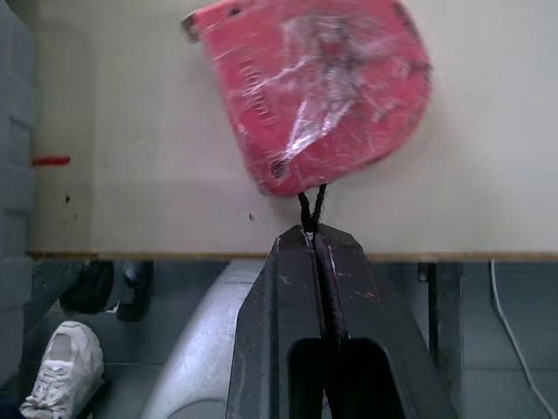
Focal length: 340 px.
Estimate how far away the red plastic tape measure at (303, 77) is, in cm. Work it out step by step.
True size ≈ 5.7 cm
Edge pixels: (226, 112), (415, 28)
Size in the image = √((415 − 226)² + (112 − 28)²) = 207 px
Depth = focal length × true size ÷ size in the image = 340 × 5.7 ÷ 207 = 9.4 cm
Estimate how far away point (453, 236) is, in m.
0.104
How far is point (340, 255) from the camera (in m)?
0.079
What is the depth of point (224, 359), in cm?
20.0
